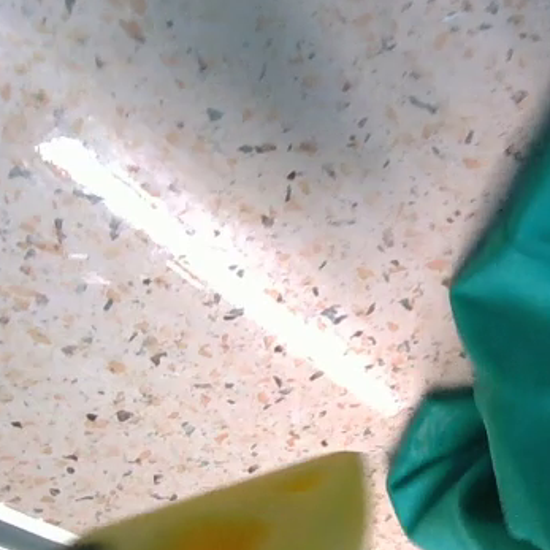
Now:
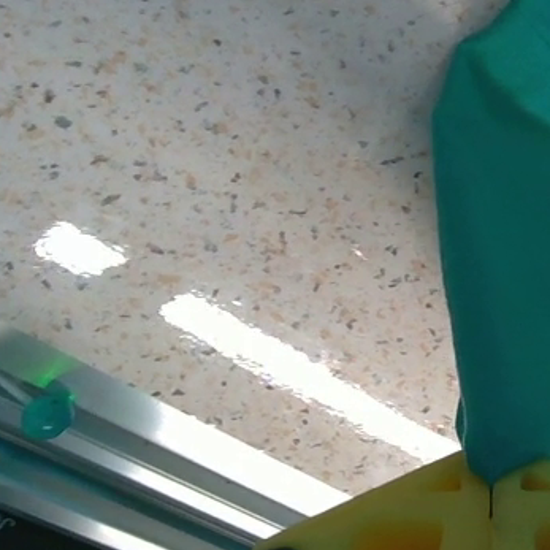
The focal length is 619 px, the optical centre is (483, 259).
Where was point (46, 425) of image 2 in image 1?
out of view
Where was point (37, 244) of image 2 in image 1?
out of view
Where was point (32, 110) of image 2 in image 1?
out of view
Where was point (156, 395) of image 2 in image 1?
out of view
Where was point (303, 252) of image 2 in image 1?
[93, 254]
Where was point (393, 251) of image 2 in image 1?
[238, 273]
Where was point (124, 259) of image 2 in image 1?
out of view
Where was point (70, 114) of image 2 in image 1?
out of view
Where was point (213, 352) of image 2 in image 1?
out of view
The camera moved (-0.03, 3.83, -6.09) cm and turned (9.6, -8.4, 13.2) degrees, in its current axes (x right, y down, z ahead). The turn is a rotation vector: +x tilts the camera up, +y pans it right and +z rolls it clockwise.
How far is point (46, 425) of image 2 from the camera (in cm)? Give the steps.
Match in image 1: out of view, so can't triangulate
Depth: about 18.6 cm
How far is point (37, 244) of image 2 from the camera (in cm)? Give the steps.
Match in image 1: out of view, so can't triangulate
Depth: about 17.3 cm
